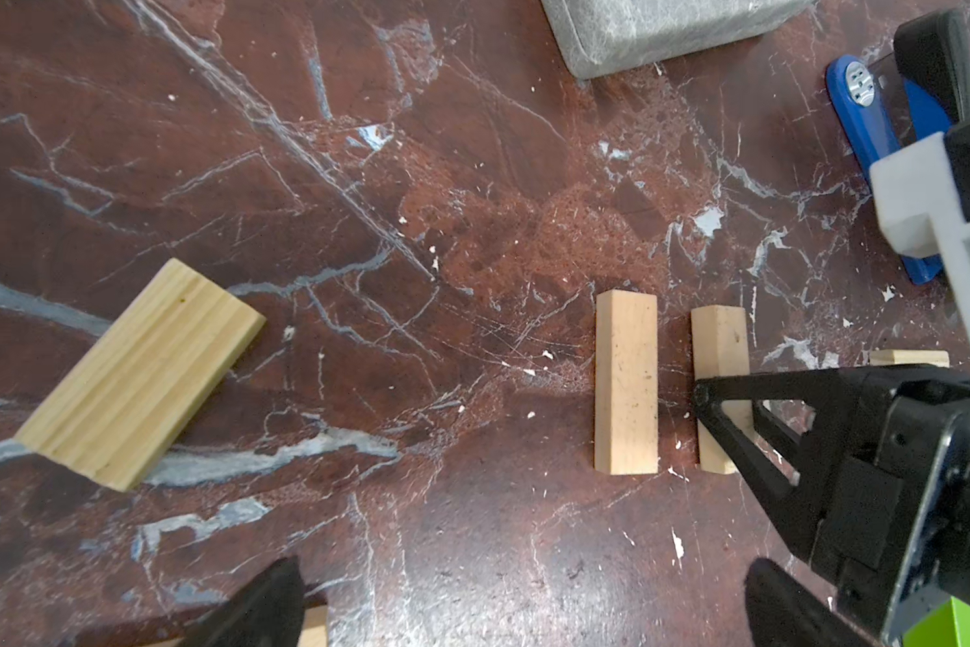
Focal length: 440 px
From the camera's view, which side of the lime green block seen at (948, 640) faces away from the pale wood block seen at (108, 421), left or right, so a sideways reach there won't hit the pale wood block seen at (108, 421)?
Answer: Right
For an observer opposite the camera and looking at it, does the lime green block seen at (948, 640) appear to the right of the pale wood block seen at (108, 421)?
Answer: No
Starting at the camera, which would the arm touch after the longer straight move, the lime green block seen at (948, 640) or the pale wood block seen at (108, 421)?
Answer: The lime green block
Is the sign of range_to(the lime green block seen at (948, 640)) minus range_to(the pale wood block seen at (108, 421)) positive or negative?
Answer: Positive
